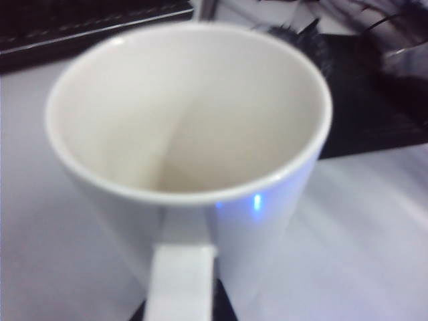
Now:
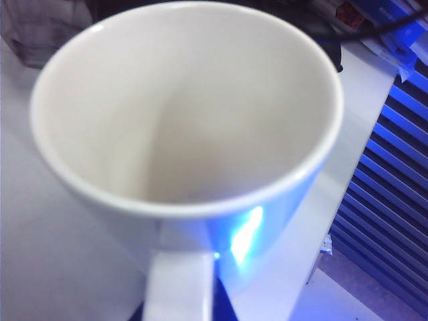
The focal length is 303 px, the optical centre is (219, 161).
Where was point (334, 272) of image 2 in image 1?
out of view
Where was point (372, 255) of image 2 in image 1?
out of view
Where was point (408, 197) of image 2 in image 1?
out of view
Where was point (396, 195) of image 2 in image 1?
out of view
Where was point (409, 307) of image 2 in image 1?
out of view
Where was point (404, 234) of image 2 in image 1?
out of view
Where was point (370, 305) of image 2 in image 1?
out of view
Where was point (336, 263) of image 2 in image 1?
out of view
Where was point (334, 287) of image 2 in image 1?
out of view
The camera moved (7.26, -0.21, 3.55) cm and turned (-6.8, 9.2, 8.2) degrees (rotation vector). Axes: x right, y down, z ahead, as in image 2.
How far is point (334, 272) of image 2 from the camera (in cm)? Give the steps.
Match in image 1: out of view, so can't triangulate
Depth ~ 106.2 cm
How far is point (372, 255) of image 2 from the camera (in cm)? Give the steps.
Match in image 1: out of view, so can't triangulate
Depth ~ 104.0 cm
